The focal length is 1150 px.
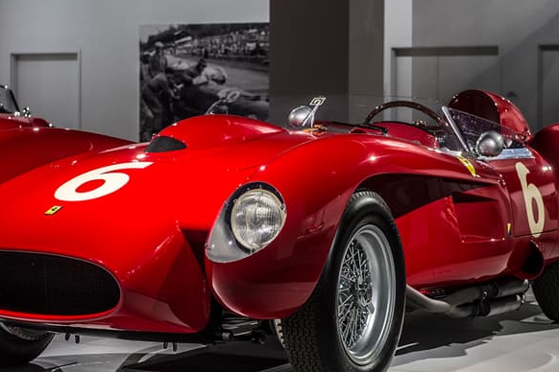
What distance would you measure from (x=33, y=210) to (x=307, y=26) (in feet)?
16.3

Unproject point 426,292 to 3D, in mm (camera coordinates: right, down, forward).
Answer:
(555, 403, 4333)

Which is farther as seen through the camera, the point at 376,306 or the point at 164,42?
the point at 164,42

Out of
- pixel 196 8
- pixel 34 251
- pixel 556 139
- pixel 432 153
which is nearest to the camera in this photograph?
pixel 34 251

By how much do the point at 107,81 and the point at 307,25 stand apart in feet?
24.9

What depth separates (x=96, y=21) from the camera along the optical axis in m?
15.3

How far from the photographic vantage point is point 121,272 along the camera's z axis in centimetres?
319

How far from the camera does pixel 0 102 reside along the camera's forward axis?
11047 mm

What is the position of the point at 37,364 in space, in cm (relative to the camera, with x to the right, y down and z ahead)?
(-87, 64, 409)

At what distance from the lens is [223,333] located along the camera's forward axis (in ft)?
11.1

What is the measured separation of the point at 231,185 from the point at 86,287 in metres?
0.53

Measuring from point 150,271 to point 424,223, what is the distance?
3.92 ft

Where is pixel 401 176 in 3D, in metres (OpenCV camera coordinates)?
(0.40, -0.03, 3.79)

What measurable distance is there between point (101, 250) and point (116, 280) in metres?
0.10

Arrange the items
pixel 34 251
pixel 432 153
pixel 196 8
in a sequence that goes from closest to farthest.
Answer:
1. pixel 34 251
2. pixel 432 153
3. pixel 196 8

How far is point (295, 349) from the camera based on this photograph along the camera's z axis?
3347 mm

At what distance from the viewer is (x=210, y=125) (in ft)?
13.0

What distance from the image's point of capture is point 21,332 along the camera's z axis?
3.96 meters

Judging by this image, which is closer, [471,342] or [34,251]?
[34,251]

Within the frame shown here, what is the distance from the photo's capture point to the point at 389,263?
3.66 metres

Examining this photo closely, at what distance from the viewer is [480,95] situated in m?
5.49

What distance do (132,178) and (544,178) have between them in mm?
2103

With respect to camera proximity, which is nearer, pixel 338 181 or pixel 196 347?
pixel 338 181
